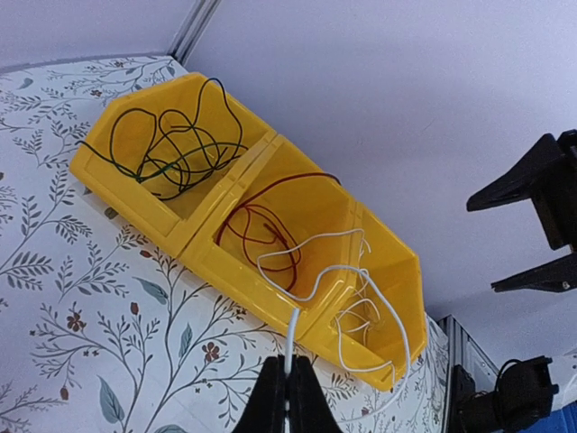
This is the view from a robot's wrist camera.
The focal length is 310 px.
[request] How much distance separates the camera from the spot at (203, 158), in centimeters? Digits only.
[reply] 34.1
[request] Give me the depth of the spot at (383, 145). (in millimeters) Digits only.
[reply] 456
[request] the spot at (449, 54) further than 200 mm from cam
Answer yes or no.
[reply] yes
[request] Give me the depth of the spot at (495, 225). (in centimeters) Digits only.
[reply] 42.5
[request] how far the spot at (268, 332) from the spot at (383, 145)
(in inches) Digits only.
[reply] 13.0
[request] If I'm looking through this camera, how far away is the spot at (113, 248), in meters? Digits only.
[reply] 0.221
